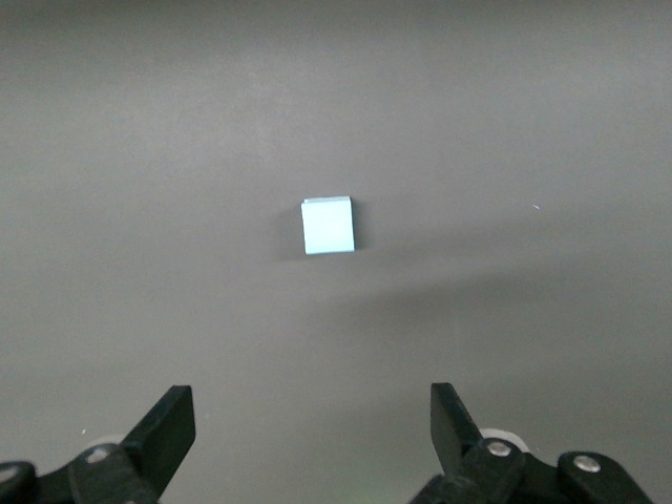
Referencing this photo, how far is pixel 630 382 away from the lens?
1.948 ft

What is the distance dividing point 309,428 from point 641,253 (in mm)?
529

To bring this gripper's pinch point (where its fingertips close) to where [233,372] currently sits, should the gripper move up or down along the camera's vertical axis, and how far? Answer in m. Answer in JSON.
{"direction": "down", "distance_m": 0.103}

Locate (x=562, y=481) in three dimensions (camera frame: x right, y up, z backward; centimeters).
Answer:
(5.3, -5.4, -9.6)

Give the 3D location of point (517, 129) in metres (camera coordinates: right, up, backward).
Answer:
(0.227, 0.162, -0.516)

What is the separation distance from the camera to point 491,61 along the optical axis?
498 mm

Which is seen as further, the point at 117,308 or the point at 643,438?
the point at 643,438

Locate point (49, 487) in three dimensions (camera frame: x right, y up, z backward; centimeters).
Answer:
(-7.2, -5.8, -10.1)

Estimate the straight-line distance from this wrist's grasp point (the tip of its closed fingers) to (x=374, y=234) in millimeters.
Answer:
393

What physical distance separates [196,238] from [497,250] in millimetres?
403

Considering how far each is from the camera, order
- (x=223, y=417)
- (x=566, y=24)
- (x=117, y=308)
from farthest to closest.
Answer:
1. (x=223, y=417)
2. (x=117, y=308)
3. (x=566, y=24)

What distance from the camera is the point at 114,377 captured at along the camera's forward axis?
0.58 meters

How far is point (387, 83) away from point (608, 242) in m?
0.36

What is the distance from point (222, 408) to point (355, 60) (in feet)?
1.67

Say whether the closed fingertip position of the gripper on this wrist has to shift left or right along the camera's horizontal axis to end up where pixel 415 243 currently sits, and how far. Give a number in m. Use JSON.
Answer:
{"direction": "right", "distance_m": 0.112}

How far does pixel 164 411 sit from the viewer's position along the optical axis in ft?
0.42

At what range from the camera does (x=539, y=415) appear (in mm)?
603

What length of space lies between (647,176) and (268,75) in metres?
0.51

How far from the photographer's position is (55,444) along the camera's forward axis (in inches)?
23.66

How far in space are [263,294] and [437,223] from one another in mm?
254

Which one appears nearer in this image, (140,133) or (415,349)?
(140,133)

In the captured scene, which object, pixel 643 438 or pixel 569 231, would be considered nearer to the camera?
pixel 569 231

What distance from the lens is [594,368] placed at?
23.15 inches

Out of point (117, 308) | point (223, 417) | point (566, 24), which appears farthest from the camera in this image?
point (223, 417)

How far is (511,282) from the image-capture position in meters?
0.56

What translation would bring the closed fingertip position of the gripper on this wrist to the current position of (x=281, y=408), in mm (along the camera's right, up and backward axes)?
(-74, -161, -430)

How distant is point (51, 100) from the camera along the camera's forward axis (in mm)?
499
